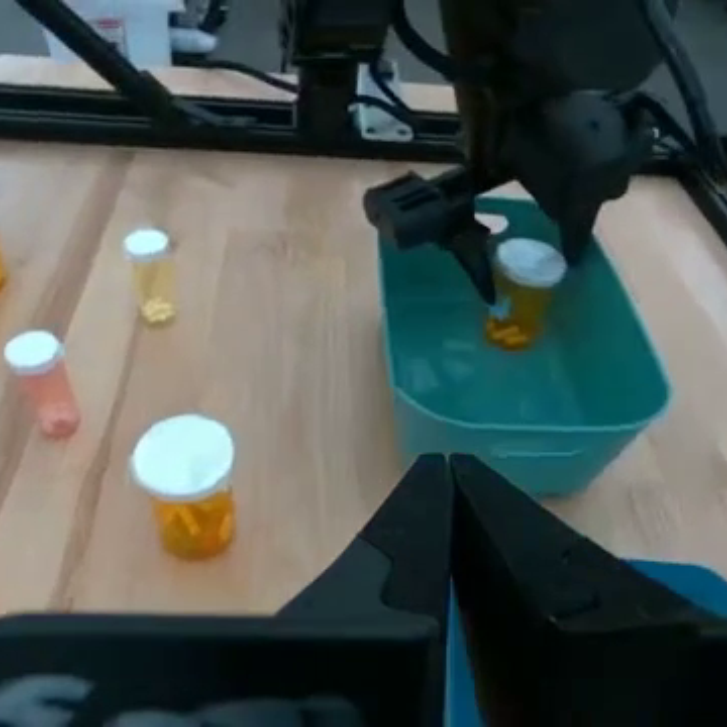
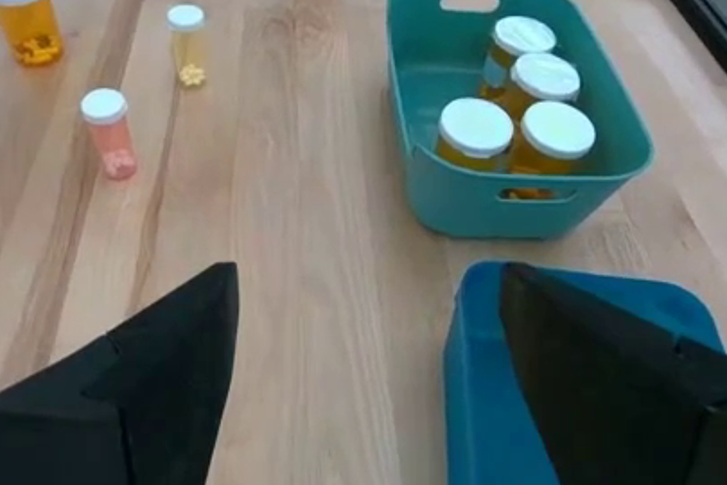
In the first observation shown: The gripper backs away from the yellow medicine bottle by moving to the right.
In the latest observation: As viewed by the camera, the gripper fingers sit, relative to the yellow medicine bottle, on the left.
